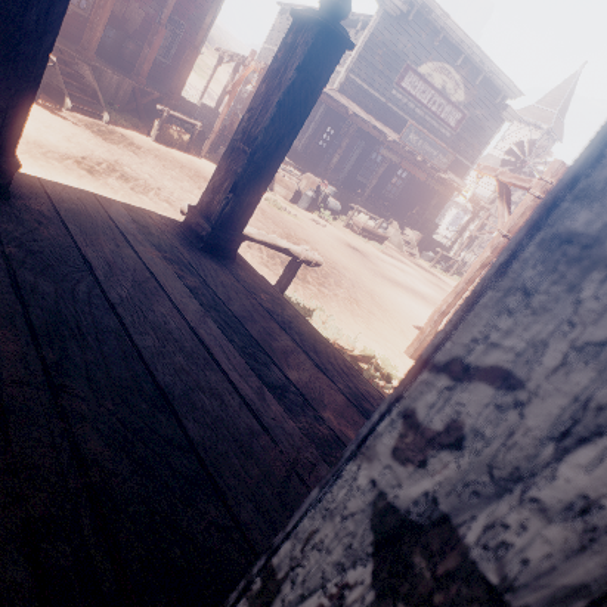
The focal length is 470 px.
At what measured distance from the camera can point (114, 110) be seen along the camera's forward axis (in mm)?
12022

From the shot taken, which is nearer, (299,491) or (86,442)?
(86,442)

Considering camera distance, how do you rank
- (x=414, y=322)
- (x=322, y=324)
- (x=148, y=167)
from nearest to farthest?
1. (x=322, y=324)
2. (x=148, y=167)
3. (x=414, y=322)

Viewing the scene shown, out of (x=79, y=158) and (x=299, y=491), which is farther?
(x=79, y=158)

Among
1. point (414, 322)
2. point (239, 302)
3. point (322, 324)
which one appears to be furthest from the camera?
point (414, 322)

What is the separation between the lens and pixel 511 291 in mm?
342

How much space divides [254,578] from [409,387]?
24 centimetres

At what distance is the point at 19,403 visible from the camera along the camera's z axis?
1230 mm

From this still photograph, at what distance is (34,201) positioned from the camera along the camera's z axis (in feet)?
7.88

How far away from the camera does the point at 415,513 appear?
0.36m

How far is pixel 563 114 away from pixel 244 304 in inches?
2106

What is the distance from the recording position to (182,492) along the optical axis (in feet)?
4.34

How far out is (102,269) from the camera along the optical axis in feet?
7.12

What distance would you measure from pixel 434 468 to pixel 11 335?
1.50m

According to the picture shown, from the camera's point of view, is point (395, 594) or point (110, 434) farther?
point (110, 434)

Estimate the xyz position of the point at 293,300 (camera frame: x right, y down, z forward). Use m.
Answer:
(-0.19, -0.05, 6.70)

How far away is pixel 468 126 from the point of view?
24411 millimetres

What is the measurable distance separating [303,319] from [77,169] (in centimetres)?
523

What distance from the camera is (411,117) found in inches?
880

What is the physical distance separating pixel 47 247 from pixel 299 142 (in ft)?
64.4

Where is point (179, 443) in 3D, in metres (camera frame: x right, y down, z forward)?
(-0.40, 0.45, 1.48)

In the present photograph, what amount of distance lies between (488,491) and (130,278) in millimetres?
2165

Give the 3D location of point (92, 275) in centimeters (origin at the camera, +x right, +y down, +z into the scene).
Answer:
(-98, -13, 207)
